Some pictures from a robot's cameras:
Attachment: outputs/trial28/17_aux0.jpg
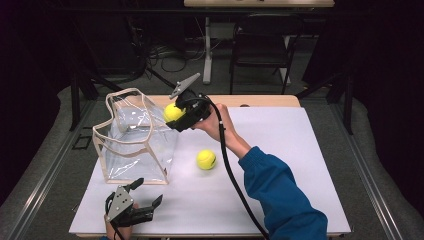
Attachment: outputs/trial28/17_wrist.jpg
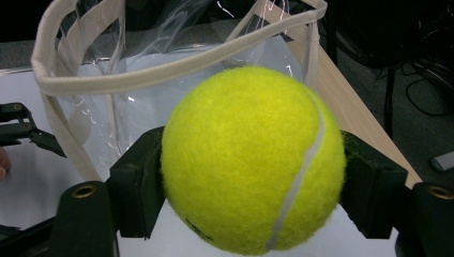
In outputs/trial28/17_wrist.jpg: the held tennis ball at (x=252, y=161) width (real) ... 5.0 centimeters.
